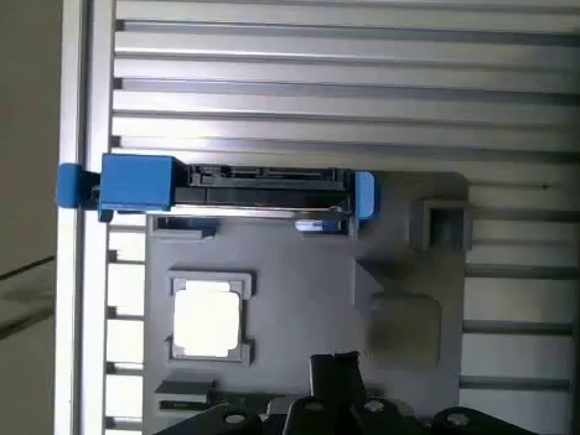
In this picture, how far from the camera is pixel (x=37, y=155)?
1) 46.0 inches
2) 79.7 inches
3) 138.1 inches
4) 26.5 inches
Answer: 1
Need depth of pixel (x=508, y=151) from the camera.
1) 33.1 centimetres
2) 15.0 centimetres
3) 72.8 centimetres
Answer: 1
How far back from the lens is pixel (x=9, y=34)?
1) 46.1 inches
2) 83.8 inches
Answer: 1
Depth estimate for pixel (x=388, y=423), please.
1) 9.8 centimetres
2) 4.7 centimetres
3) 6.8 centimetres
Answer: 1
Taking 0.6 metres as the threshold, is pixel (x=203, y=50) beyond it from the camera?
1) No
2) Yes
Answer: 1
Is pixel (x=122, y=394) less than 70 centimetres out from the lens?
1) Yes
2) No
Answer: 1
